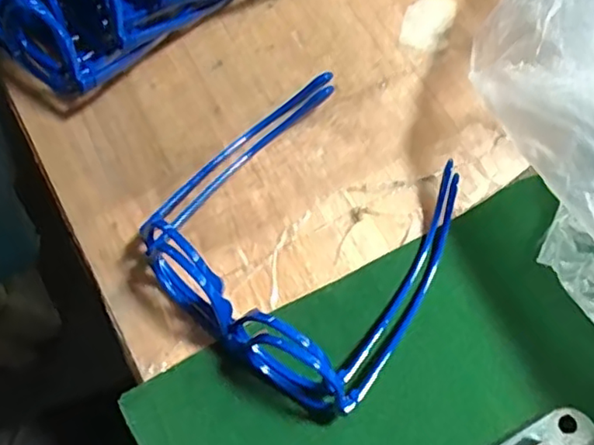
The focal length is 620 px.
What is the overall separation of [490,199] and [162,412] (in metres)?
0.199

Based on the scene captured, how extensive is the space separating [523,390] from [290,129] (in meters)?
0.182

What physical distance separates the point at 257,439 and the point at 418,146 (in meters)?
0.176

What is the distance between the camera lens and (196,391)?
299mm

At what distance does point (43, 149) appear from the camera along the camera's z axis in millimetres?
352

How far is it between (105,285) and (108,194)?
1.99 inches

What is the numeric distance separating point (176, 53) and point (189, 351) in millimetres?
172

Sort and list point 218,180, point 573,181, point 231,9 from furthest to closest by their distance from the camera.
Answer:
point 231,9, point 218,180, point 573,181

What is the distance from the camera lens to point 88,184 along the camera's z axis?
1.127 ft

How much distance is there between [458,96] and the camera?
13.85 inches

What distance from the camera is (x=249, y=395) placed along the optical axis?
299 mm

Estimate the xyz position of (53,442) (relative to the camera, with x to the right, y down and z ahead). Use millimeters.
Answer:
(-163, 148, 422)

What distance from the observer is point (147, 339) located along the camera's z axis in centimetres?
31.1

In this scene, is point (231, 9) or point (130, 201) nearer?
point (130, 201)

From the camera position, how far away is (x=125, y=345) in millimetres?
311

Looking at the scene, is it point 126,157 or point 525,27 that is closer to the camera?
point 525,27

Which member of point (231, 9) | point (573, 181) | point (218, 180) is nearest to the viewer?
point (573, 181)

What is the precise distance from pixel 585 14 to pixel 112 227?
0.255 m

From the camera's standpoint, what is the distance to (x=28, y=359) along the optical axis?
102.5 centimetres

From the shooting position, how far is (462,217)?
32.7 centimetres

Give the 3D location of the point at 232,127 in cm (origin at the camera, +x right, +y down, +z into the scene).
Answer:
(-3.6, -5.3, 34.7)

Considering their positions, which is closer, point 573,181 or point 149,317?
point 573,181

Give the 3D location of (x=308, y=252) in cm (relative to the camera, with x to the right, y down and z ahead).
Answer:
(0.6, 1.6, 32.7)
